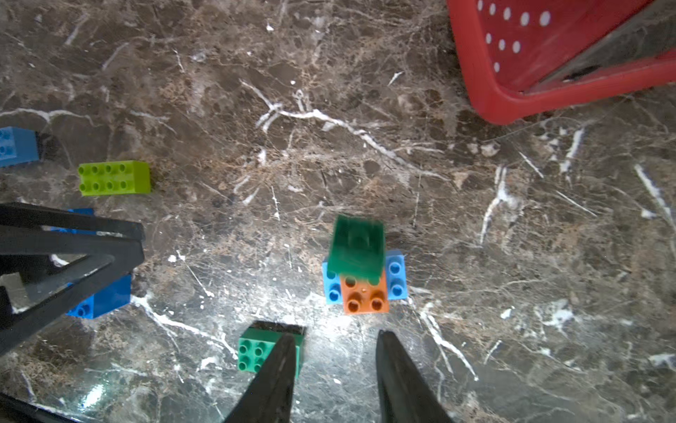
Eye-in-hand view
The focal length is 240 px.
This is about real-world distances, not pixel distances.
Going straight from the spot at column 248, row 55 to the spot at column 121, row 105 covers 0.156 metres.
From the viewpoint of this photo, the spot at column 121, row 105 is 0.265 metres away.
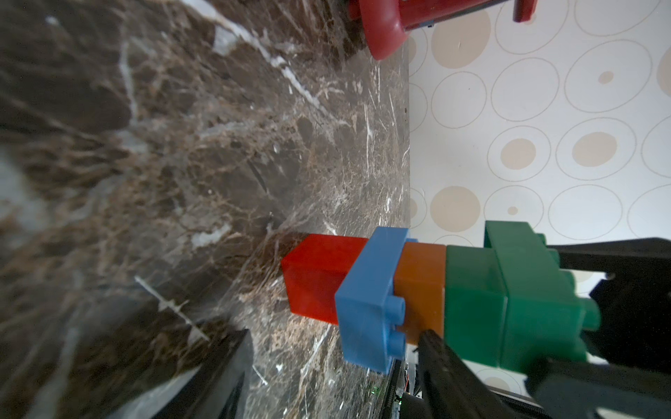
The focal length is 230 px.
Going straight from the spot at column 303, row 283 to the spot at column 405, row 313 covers 0.050 metres.
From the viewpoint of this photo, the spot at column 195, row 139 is 0.079 metres away.
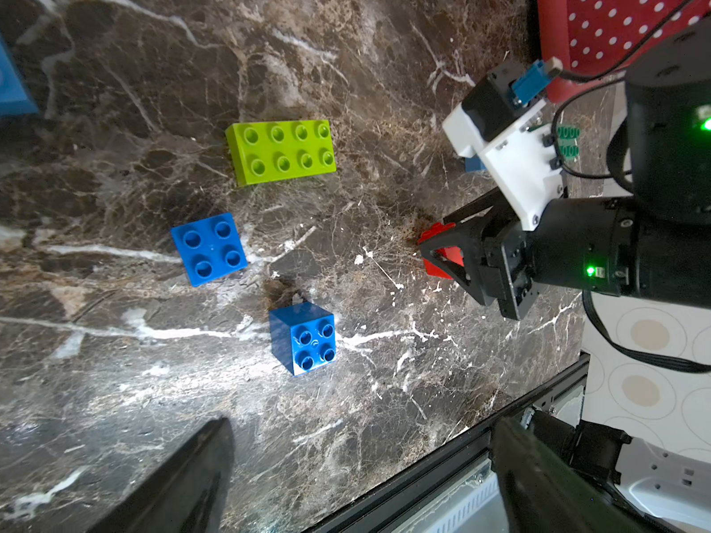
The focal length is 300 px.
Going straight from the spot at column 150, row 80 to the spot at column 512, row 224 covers 0.225 metres.
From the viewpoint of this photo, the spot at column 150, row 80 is 0.160 metres away.
